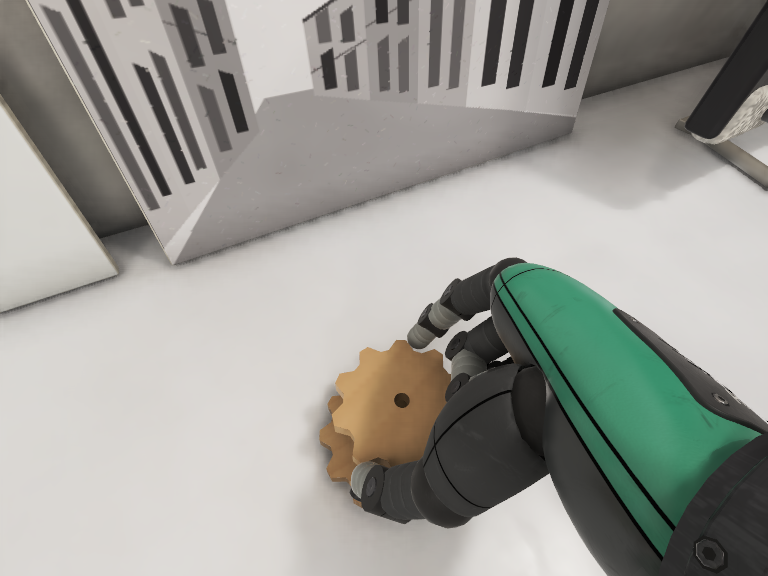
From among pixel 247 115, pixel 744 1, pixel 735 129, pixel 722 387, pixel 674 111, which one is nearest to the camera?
pixel 722 387

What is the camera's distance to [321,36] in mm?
267

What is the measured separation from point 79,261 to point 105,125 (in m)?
0.108

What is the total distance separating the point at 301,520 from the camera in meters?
0.196

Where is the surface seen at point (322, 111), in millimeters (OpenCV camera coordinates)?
(-50, -142, 298)

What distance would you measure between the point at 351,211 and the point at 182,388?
8.34 inches

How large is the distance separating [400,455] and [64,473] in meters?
0.191

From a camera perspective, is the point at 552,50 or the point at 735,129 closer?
the point at 735,129

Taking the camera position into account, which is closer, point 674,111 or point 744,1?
point 674,111

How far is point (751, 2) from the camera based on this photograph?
62.6 centimetres

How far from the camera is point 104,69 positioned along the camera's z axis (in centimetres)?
21.8

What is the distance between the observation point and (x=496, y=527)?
197 mm

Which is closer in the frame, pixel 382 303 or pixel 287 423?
pixel 287 423

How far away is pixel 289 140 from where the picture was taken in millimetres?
297

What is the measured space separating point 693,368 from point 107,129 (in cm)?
31.1

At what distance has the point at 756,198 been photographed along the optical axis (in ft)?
1.321

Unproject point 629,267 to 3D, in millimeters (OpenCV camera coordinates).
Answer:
(217, -18, 327)

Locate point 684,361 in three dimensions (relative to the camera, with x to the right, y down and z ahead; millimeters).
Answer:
(68, 17, 84)

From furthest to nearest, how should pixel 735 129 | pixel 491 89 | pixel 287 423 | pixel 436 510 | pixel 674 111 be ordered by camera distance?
pixel 674 111
pixel 491 89
pixel 735 129
pixel 287 423
pixel 436 510

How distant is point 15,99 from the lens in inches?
9.60

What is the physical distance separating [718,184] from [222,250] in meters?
0.535

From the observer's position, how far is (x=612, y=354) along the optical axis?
0.082 m
